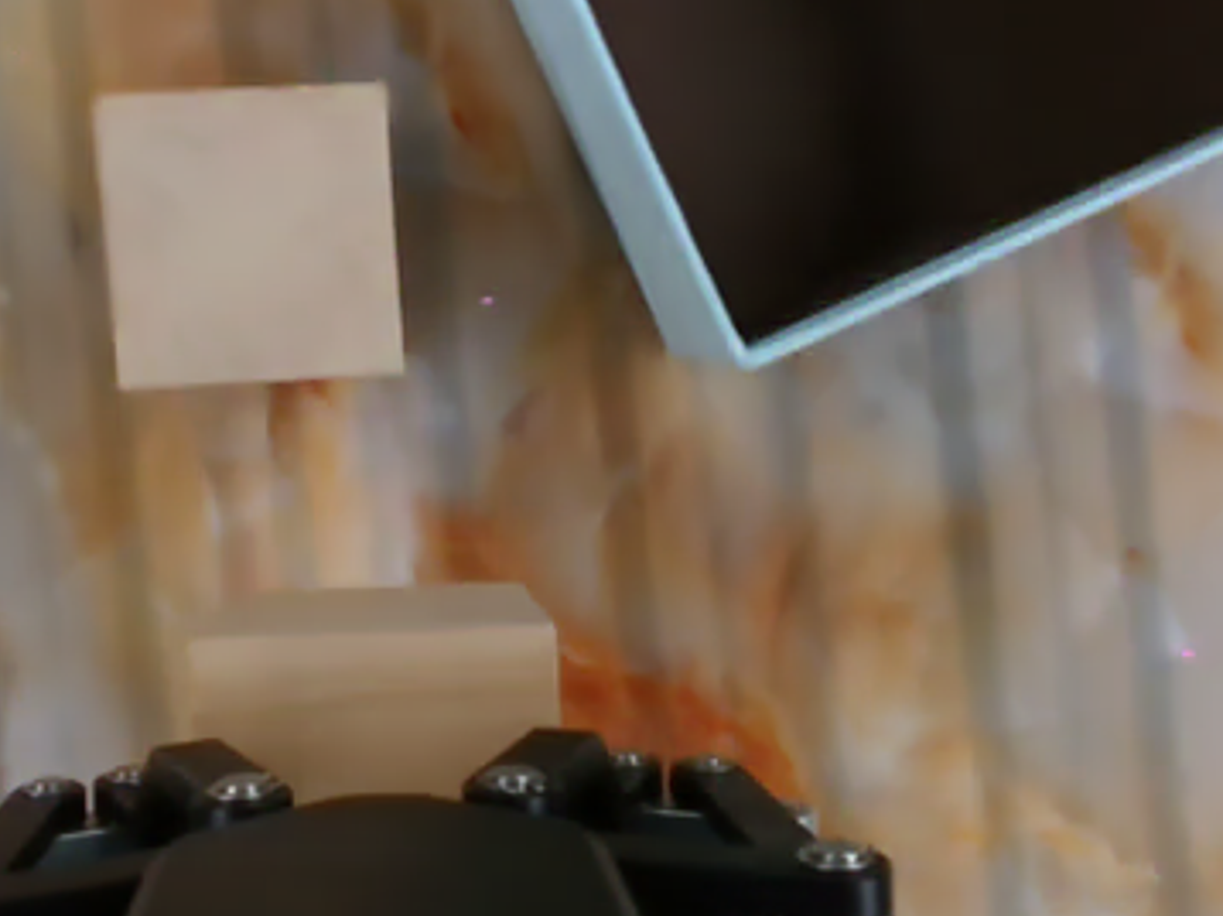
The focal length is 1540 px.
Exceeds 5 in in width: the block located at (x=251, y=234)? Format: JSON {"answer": false}
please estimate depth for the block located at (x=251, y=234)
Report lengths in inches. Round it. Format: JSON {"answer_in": 12}
